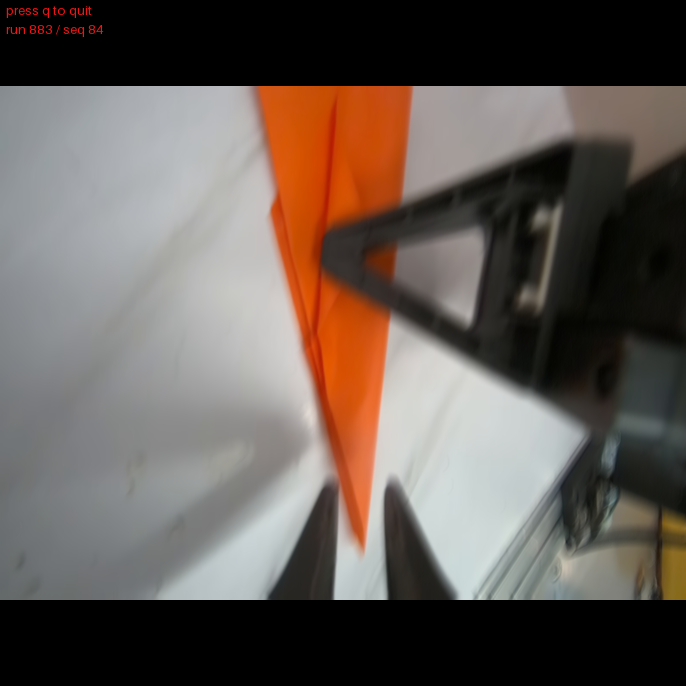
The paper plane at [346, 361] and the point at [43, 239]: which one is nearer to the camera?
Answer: The point at [43, 239]
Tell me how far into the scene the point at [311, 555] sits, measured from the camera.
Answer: 6.7 cm
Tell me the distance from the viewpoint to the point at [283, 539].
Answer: 11.5 cm
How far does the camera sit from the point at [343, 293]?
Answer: 11.5 cm
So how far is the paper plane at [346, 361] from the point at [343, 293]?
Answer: 2.6 cm
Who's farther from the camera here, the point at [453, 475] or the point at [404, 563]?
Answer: The point at [453, 475]
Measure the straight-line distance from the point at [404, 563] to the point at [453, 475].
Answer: 12.2 cm
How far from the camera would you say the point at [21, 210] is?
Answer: 7.0 cm
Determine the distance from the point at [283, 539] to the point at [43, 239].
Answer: 11.4 cm
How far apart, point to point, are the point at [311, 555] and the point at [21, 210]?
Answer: 9.9 cm
